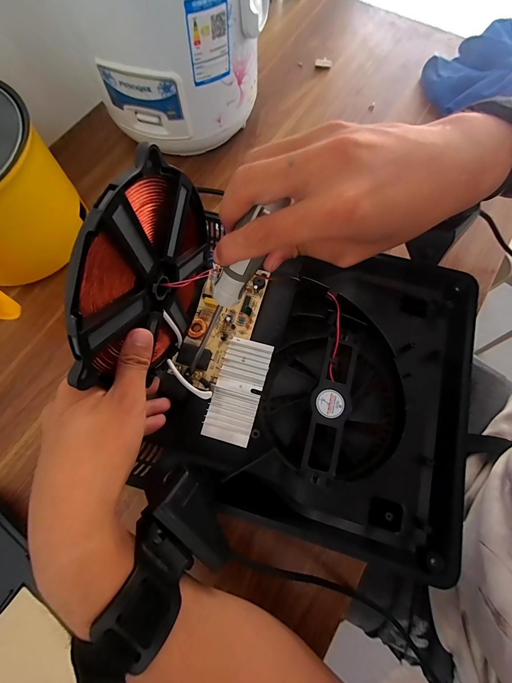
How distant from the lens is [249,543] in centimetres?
26.7

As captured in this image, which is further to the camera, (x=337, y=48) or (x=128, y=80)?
(x=337, y=48)

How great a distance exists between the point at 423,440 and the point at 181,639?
24.4 centimetres

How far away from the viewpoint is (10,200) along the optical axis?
270mm

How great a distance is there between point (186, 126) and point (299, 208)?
299mm

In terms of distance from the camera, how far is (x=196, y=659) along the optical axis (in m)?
0.15

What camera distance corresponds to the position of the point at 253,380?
0.935ft

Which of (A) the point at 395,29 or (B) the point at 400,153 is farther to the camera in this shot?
(A) the point at 395,29

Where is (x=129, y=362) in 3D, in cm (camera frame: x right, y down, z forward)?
(-8.9, 1.4, 20.6)

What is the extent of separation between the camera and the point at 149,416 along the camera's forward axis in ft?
0.84

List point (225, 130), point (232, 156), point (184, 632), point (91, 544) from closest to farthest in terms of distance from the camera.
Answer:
point (91, 544), point (184, 632), point (225, 130), point (232, 156)

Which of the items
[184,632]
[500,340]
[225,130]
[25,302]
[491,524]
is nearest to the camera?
[184,632]

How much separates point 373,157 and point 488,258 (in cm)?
32.0

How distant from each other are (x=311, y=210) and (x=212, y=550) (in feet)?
0.71

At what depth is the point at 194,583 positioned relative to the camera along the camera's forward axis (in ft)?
0.64

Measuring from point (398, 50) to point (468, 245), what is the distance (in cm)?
39.1

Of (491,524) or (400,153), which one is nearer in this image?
(400,153)

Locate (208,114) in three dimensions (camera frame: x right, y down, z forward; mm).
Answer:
(-56, -272, 352)

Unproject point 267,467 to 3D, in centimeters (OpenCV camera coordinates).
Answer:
(1.1, 11.7, 27.5)

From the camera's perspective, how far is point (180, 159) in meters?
0.41

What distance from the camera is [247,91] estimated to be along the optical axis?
0.37 metres

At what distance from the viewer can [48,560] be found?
138 millimetres

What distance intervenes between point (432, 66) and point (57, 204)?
1.880ft
